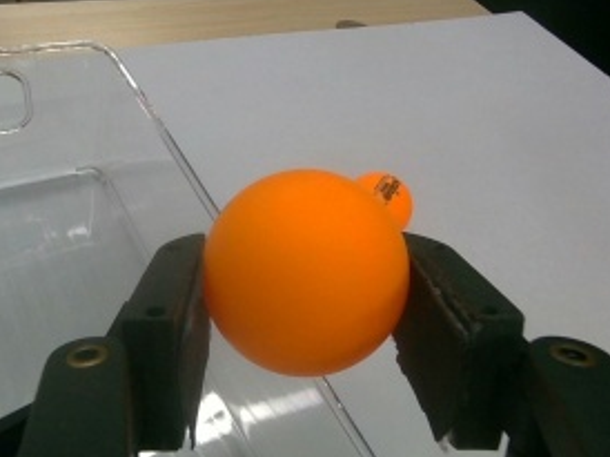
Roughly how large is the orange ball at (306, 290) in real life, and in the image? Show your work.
Actual size ≈ 3.3 cm
Opposite edges: (303, 376), (311, 171)
Apparent size = √((311 - 303)² + (376 - 171)²) = 205 px
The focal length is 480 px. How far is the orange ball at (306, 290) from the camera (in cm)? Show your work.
Depth = focal length × actual size / apparent size = 480 × 3.3 / 205 = 7.7 cm
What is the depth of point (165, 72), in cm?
33.8
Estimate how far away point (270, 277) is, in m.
0.07
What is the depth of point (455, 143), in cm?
37.6
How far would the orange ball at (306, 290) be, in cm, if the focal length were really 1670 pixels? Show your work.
Depth = focal length × actual size / apparent size = 1670 × 3.3 / 205 = 26.9 cm
